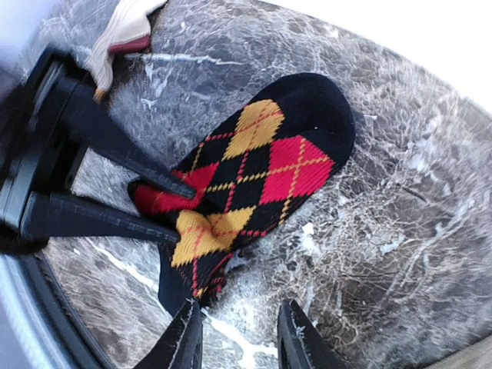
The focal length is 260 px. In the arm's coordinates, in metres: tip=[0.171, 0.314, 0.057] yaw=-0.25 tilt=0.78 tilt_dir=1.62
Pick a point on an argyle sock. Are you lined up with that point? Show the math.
Argyle sock: at (255, 169)
Going straight down, the gripper lands at: (265, 300)
Offset right in the picture: about -0.002 m
Offset up in the picture: about 0.074 m
Picture right, in the arm's axes = (cos(yaw), sin(yaw)) = (cos(-0.25), sin(-0.25)) = (0.969, -0.247)
Picture up, in the arm's axes = (-sin(yaw), cos(yaw)) = (0.247, 0.969)
Move = offset right * picture right + offset up * picture up = -0.002 * (0.969, -0.247) + 0.074 * (0.247, 0.969) = (0.016, 0.072) m
Target = tip + move = (0.171, 0.314) + (0.016, 0.072) = (0.187, 0.386) m
Distance to move = sqrt(0.016^2 + 0.072^2) = 0.074 m
Lined up (within 0.02 m)? 0.074 >= 0.02, so no
